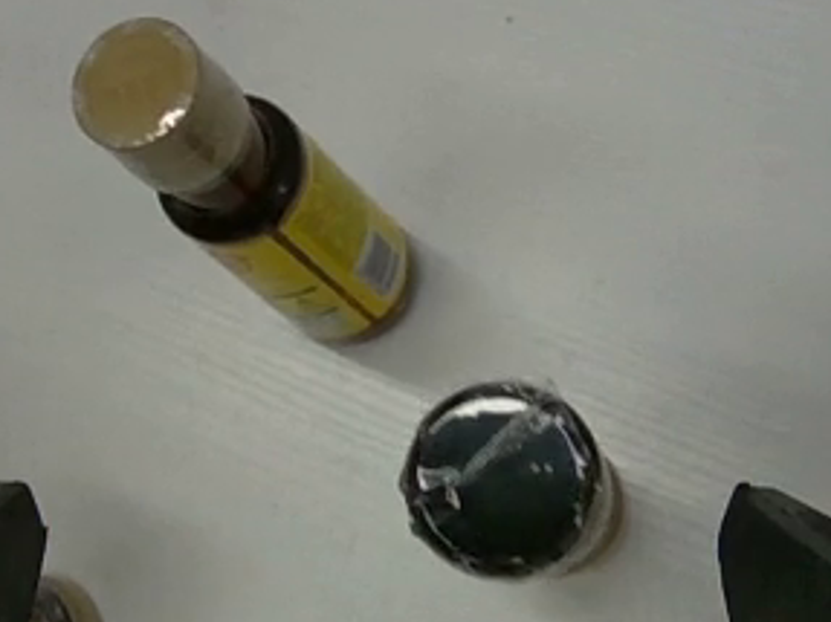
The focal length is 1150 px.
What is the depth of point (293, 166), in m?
0.258
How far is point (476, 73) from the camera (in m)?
0.365
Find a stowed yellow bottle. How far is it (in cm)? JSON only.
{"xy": [244, 180], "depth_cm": 25.0}
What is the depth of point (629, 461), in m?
0.328
